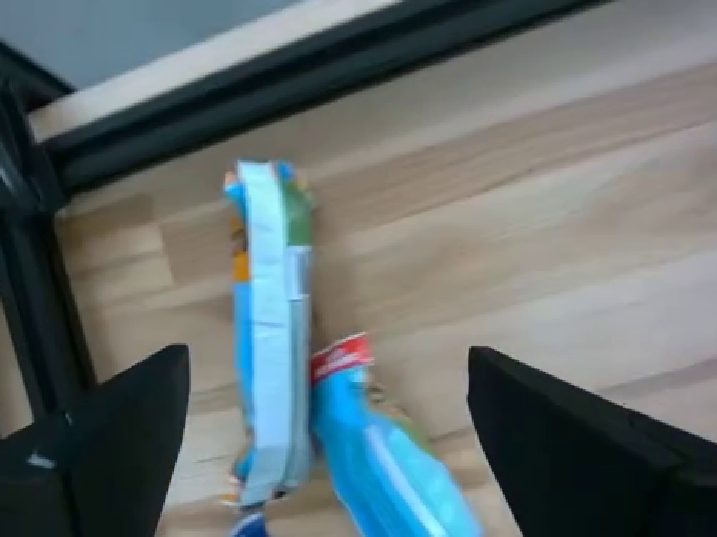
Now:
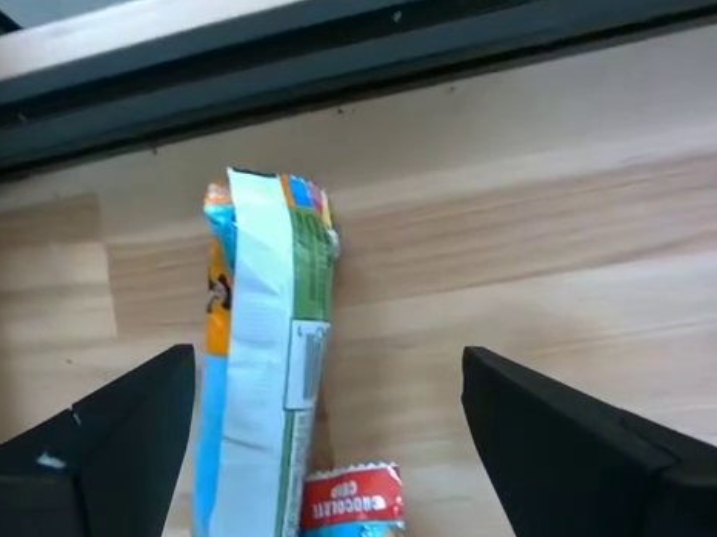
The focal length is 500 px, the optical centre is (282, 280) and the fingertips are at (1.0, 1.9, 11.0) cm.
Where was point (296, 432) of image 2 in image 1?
[298, 314]
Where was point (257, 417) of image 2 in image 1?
[272, 306]
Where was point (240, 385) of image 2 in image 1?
[261, 288]
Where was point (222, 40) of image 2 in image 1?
[215, 84]
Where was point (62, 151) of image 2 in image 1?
[121, 167]
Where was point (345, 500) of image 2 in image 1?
[336, 360]
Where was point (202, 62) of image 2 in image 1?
[205, 98]
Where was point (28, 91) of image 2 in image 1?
[98, 130]
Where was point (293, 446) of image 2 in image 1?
[297, 323]
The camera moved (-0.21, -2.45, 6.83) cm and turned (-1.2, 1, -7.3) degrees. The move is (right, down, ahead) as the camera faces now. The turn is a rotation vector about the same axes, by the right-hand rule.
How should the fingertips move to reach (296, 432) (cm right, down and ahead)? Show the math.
Same point in image 1: (298, 314)
Lens distortion: small
Corrected for the turn = (298, 314) rotated by (1.2, -1, 7.3) degrees = (286, 305)
Parallax in y = 305 - 432 = -127 px
Pixels from centre = 305 - 280 = 25 px
Depth = (focal length * move down - pixels from centre * move ahead) / parallax = (500 * (-2.45) - 25 * 6.83) / (-127) = (-1225 - 170.75) / (-127) = -1395.75 / (-127) = 11.0 cm
Right of the camera = (x - centre x) * depth / focal length = (296 - 282) * 11.0 / 500 = 0.3 cm
Down from the camera = (y - centre y) * depth / focal length = (432 - 280) * 11.0 / 500 = 3.3 cm
Offset = (right, down, depth) - fingertips = (0.3, 3.3, 11.0) - (1.0, 1.9, 11.0) = (-0.7, 1.4, 0.0) cm
If I closed now, would that point be between the fingertips? maybe
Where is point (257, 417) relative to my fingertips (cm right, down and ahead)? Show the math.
Same point in image 1: (272, 306)
Lens distortion: small
Corrected for the turn = (272, 306) rotated by (1.2, -1, 7.3) degrees = (261, 294)
Parallax in y = 294 - 417 = -123 px
Pixels from centre = 294 - 280 = 14 px
Depth = (focal length * move down - pixels from centre * move ahead) / parallax = (500 * (-2.45) - 14 * 6.83) / (-123) = (-1225 - 95.62) / (-123) = -1320.62 / (-123) = 10.7 cm
Right of the camera = (x - centre x) * depth / focal length = (257 - 282) * 10.7 / 500 = -0.5 cm
Down from the camera = (y - centre y) * depth / focal length = (417 - 280) * 10.7 / 500 = 2.9 cm
Offset = (right, down, depth) - fingertips = (-0.5, 2.9, 10.7) - (1.0, 1.9, 11.0) = (-1.5, 1.0, -0.3) cm
If I closed now, would that point be between the fingertips? yes
